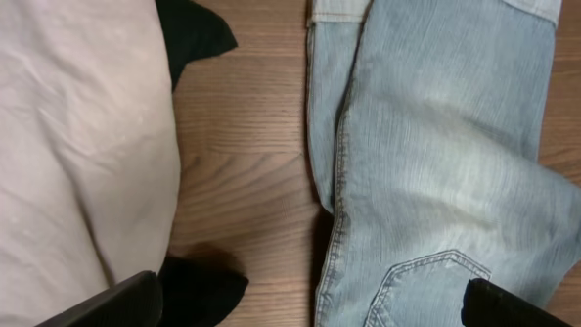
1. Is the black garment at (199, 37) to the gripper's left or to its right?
left
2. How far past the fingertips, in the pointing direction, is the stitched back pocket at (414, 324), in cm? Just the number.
15
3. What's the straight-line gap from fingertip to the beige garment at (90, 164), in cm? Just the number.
23
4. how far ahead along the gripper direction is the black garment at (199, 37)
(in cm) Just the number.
23
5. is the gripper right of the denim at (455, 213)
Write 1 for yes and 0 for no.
0
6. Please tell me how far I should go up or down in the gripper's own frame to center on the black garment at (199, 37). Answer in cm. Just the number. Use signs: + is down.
-6
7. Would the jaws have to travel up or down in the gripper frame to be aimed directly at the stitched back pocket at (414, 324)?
down
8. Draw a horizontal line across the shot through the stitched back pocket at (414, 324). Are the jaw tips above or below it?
above
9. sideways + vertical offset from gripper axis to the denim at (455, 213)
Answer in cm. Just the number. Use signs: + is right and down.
14, 10
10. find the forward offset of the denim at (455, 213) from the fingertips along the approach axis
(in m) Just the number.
0.19
